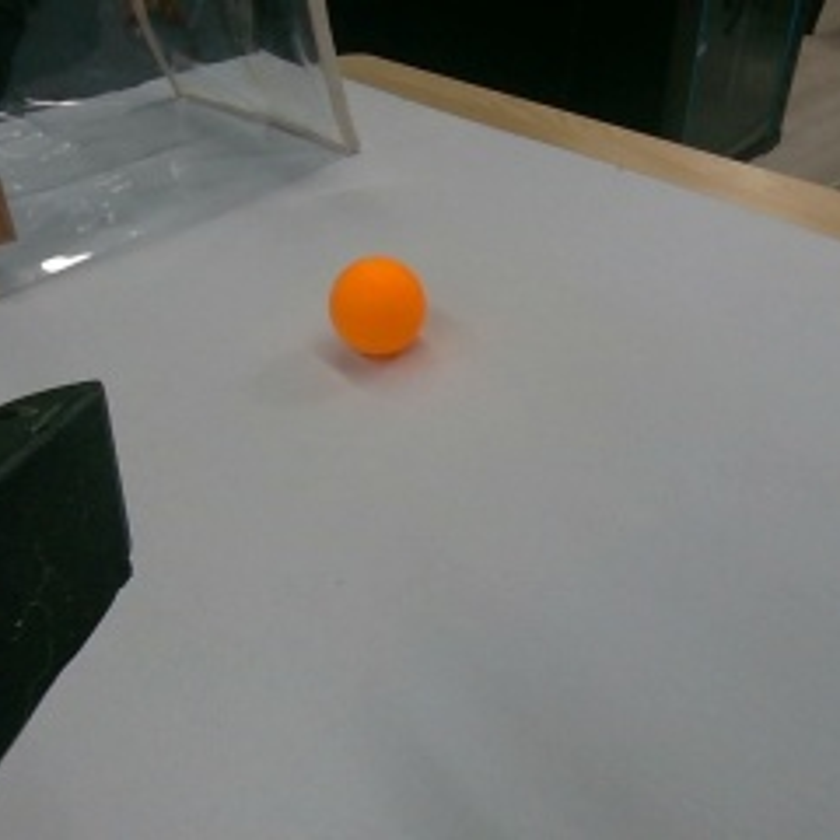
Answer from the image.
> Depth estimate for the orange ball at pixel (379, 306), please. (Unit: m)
Maybe 0.301m.
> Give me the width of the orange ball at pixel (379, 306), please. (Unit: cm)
Probably around 3.8cm.
